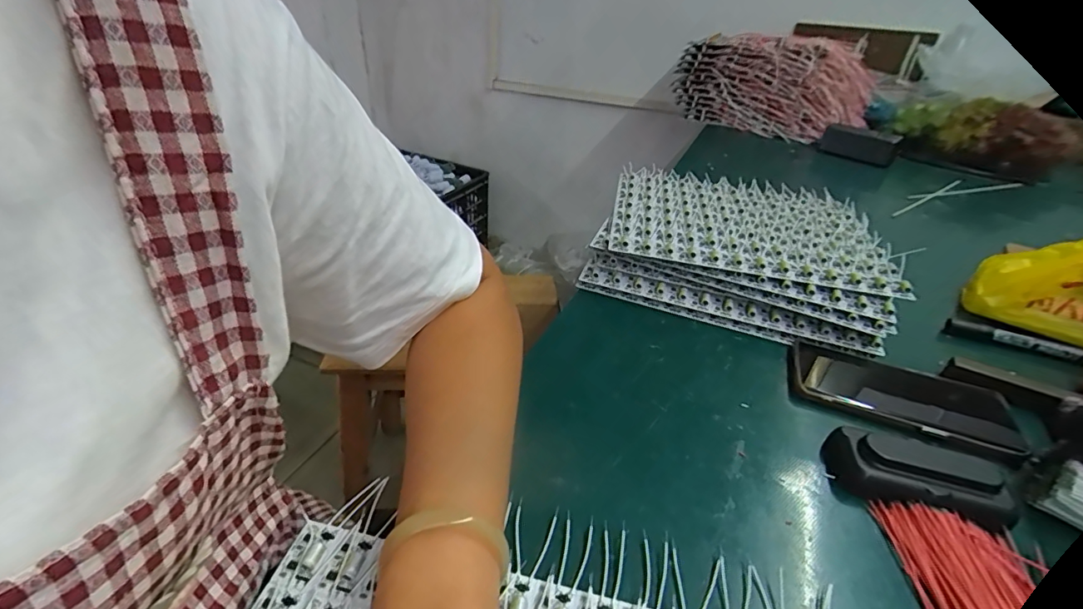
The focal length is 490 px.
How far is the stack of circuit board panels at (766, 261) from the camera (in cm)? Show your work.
Endpoints: (610, 214), (915, 298)
True span ≈ 38.1 cm
Span in pixels = √((915 − 610)² + (298 − 214)²) = 316 px
Depth = focal length × true span / span in pixels = 490 × 38.1 / 316 = 59.1 cm
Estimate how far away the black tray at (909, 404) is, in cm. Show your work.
Endpoints: (788, 360), (1023, 436)
True span ≈ 20.8 cm
Span in pixels = √((1023 − 788)² + (436 − 360)²) = 247 px
Depth = focal length × true span / span in pixels = 490 × 20.8 / 247 = 41.3 cm
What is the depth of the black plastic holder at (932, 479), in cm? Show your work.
Endpoints: (820, 451), (1017, 502)
True span ≈ 13.9 cm
Span in pixels = √((1017 − 820)² + (502 − 451)²) = 203 px
Depth = focal length × true span / span in pixels = 490 × 13.9 / 203 = 33.6 cm
